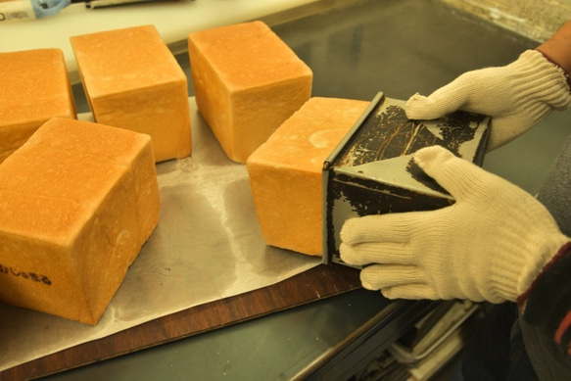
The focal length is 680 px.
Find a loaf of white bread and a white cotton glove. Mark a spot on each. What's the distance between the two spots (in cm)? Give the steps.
Loaf of white bread: at (298, 171), depth ~ 66.5 cm
White cotton glove: at (455, 238), depth ~ 60.3 cm
Difference across the image ~ 15.1 cm
Depth difference = 66.5 - 60.3 = 6.2 cm
Straight-line distance = sqrt(difference across the image**2 + depth difference**2) = sqrt(15.1**2 + 6.2**2) = 16.3 cm
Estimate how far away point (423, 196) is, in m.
0.605
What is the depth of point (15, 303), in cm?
67.0
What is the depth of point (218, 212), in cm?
77.5
